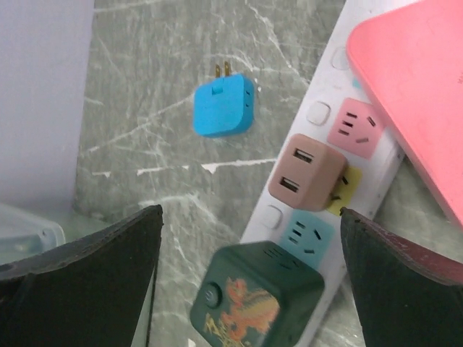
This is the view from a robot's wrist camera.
[request] To crop the dark green cube located at 260,290 out of the photo while keeping the blue plug, which edge should you trim from: bottom or top?
[reply] bottom
[request] Adding atmospheric haze in post, where far objects fade toward gray, which of the blue plug or the dark green cube located at 260,290 would keep more of its original color?
[reply] the dark green cube
[request] After turning the picture upside down, would the blue plug end up nearer the bottom edge than the dark green cube located at 260,290?
[reply] yes
